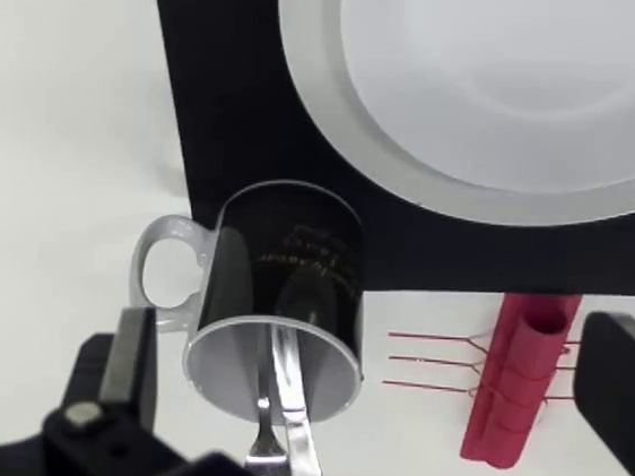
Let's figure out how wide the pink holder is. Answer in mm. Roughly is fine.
The physical width of the pink holder comes out to 44 millimeters.
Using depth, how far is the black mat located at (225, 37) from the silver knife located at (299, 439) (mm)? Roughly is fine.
As the crow flies, the black mat to the silver knife is 205 millimeters.
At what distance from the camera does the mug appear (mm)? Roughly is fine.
Judging by eye, the mug is 376 millimeters from the camera.
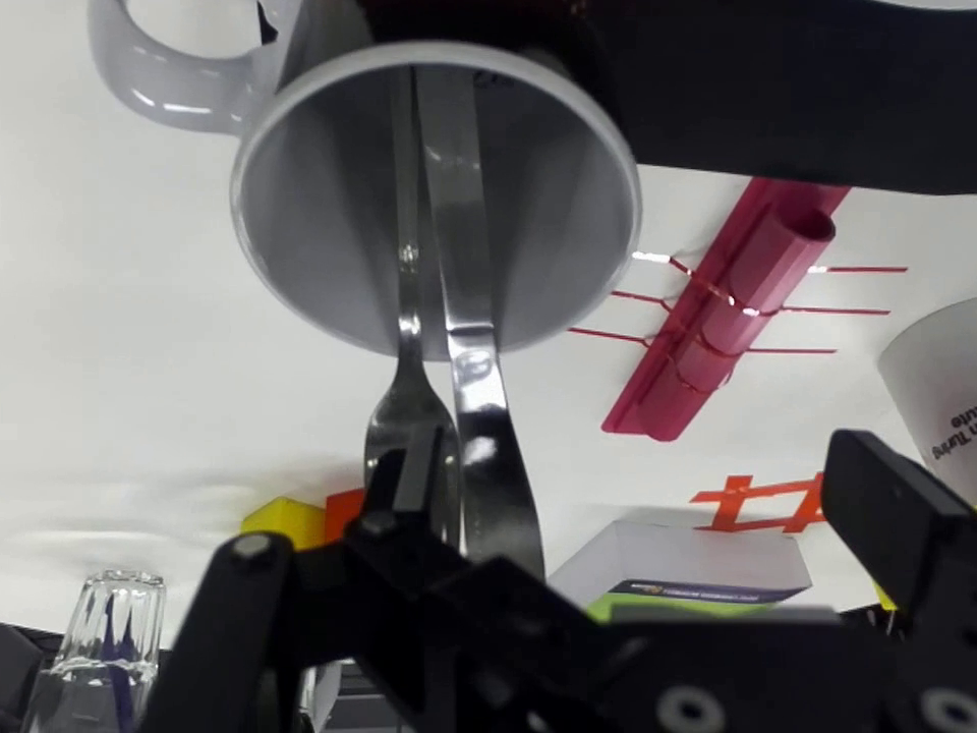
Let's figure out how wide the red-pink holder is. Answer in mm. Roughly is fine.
The physical width of the red-pink holder comes out to 39 millimeters.
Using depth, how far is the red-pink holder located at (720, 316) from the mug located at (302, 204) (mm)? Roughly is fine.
As the crow flies, the red-pink holder to the mug is 209 millimeters.
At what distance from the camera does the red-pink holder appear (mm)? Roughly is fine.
Judging by eye, the red-pink holder is 314 millimeters from the camera.
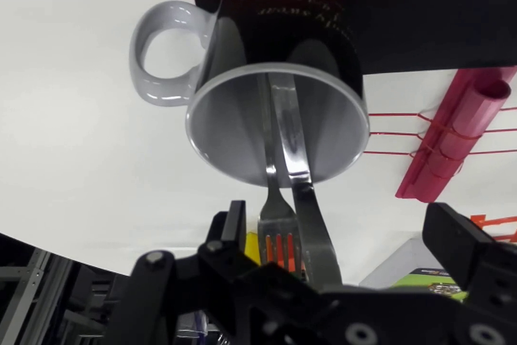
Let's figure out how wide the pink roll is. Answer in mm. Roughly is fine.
The physical width of the pink roll comes out to 40 millimeters.
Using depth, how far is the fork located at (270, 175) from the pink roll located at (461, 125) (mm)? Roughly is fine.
As the crow flies, the fork to the pink roll is 178 millimeters.
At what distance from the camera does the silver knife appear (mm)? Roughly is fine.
Judging by eye, the silver knife is 179 millimeters from the camera.
